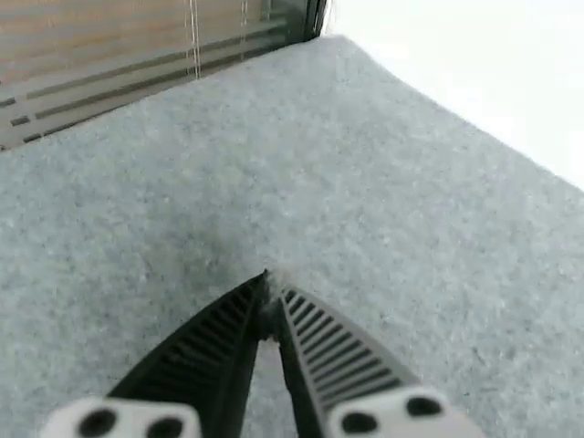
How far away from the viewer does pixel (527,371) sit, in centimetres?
The camera is 29.3 cm from pixel (527,371).
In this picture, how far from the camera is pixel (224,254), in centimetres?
About 33.2 cm.
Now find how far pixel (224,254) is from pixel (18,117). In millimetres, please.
I get 290 mm.
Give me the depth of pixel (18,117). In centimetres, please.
43.5 cm from the camera.
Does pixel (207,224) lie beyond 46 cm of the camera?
nope
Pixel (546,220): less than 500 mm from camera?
yep
